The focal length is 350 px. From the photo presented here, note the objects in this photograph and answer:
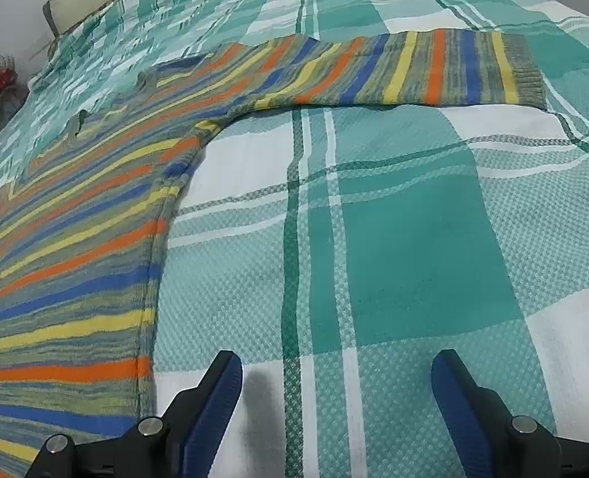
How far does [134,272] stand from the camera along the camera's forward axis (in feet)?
0.560

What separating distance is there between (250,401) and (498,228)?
0.122m

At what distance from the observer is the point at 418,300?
0.399 feet

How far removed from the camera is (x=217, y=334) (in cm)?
13.8

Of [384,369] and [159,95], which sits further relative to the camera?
[159,95]

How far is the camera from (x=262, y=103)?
242mm

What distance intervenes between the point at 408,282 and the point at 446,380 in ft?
0.150

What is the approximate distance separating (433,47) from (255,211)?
0.198 meters

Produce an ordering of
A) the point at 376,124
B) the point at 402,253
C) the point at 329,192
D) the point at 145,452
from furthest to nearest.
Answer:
the point at 376,124 > the point at 329,192 > the point at 402,253 > the point at 145,452

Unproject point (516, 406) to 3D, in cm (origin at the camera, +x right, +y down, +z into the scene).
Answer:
(7.2, 5.5, 8.7)

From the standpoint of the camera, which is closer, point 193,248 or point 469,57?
point 193,248

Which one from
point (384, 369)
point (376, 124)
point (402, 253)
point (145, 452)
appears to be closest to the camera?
point (145, 452)

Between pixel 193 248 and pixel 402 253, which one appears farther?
pixel 193 248

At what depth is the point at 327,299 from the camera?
5.21 inches

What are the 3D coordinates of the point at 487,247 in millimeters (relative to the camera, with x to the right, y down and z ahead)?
(78, 3, 126)

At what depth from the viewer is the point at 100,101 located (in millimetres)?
455

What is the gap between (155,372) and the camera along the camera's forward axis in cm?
13.5

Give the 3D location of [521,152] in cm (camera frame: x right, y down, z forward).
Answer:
(11.6, -4.8, 14.9)

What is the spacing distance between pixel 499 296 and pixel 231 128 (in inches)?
8.21

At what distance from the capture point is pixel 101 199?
237 millimetres

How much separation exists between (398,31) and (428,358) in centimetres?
29.6

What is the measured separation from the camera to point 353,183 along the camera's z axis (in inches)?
6.58
